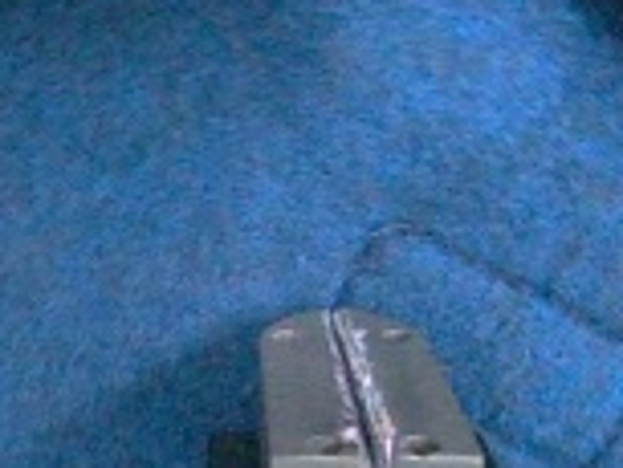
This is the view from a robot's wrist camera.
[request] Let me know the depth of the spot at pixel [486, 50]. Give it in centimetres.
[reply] 13.5
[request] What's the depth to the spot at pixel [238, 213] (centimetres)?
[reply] 12.9
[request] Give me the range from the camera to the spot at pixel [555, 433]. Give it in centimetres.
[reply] 13.0
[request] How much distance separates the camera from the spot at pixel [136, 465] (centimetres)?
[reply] 12.2
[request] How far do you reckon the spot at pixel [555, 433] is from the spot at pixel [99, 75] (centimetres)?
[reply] 8.4
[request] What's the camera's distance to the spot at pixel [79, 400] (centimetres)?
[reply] 12.3
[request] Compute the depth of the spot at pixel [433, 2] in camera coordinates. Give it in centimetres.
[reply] 13.4
